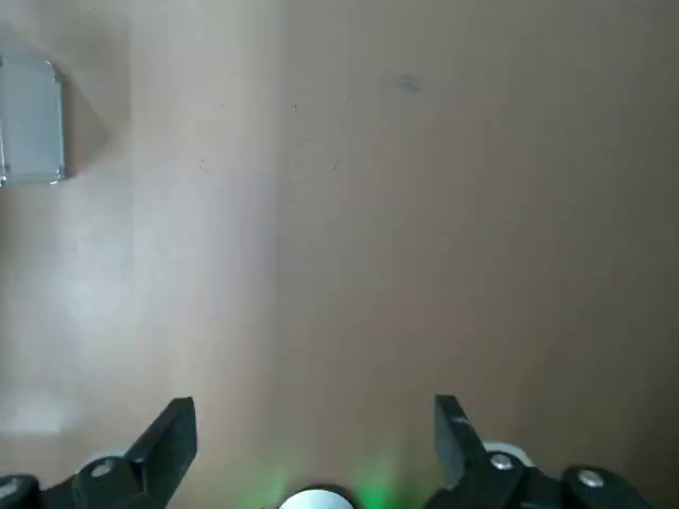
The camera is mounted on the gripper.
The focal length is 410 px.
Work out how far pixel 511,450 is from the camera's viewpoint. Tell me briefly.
I'd say 703 millimeters.
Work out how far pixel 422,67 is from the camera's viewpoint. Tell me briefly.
I'd say 568 millimeters.
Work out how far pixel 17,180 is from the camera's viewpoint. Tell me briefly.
I'd say 499 millimeters.
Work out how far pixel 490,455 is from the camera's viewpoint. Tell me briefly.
I'd say 100 millimeters.
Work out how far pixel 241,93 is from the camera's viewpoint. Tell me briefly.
I'd say 574 millimeters.
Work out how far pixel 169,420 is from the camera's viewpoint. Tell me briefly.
I'd say 123 millimeters.
